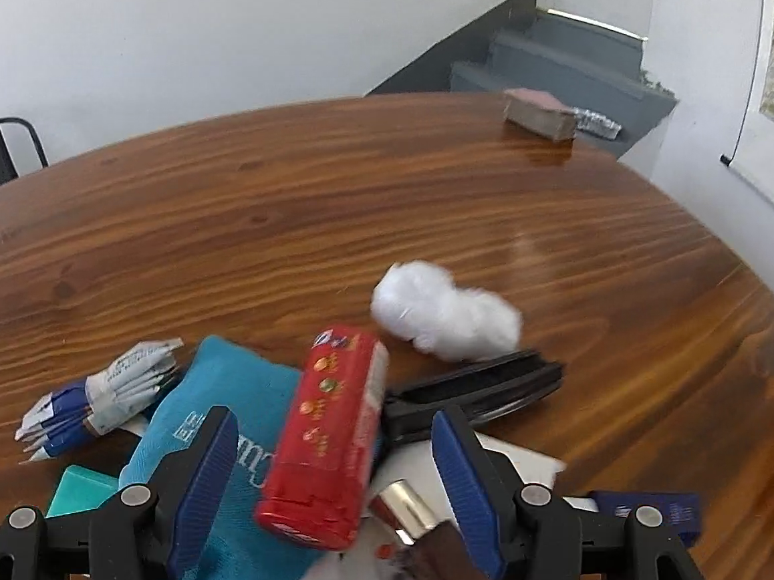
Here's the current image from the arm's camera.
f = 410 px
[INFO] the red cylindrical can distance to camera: 122 mm
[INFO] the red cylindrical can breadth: 33 mm
